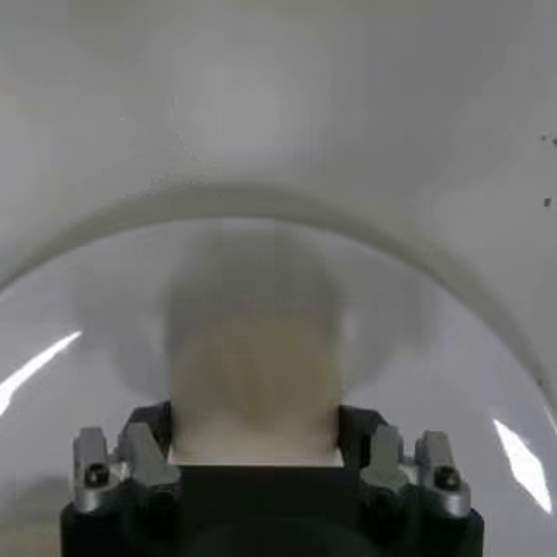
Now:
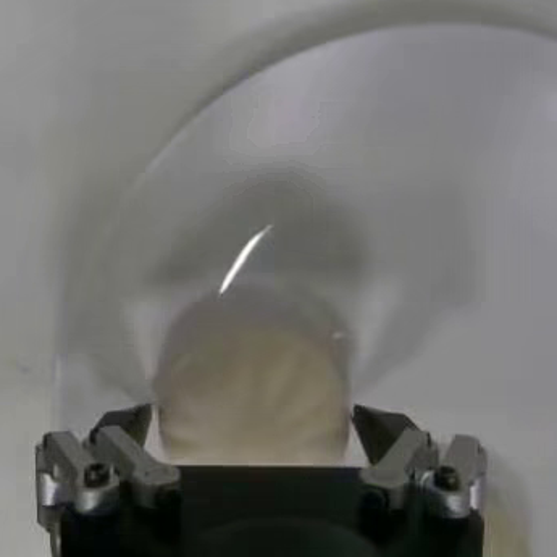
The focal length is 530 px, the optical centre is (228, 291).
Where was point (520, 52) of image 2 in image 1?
[275, 234]
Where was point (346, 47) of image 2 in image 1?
[107, 244]
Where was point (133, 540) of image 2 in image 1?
on the gripper
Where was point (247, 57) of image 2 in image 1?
[30, 250]
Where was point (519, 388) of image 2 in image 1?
hidden
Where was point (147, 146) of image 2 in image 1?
out of view
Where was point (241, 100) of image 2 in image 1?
[9, 302]
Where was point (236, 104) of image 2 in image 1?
[5, 306]
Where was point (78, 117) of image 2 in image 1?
out of view
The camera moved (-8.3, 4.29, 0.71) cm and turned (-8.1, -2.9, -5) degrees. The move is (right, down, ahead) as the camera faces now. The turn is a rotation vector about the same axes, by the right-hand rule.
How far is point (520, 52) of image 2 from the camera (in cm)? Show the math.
In image 1: (275, 234)
Lens distortion: small
Without the rotation = (275, 234) rotated by (8.1, 2.9, 5) degrees = (312, 162)
Parallax in x = 312 - 520 = -208 px
Pixels from centre = 312 - 228 = 84 px
Depth = (focal length * move right - pixels from centre * move ahead) / parallax = (530 * (-8.3) - 84 * 0.71) / (-208) = (-4399 - 59.64) / (-208) = -4458.64 / (-208) = 21.4 cm
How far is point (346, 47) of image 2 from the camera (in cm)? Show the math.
In image 1: (107, 244)
Lens distortion: small
Without the rotation = (107, 244) rotated by (8.1, 2.9, 5) degrees = (140, 158)
Parallax in x = 140 - 346 = -206 px
Pixels from centre = 140 - 228 = -88 px
Depth = (focal length * move right - pixels from centre * move ahead) / parallax = (530 * (-8.3) - (-88) * 0.71) / (-206) = (-4399 - (-62.48)) / (-206) = -4336.52 / (-206) = 21.1 cm
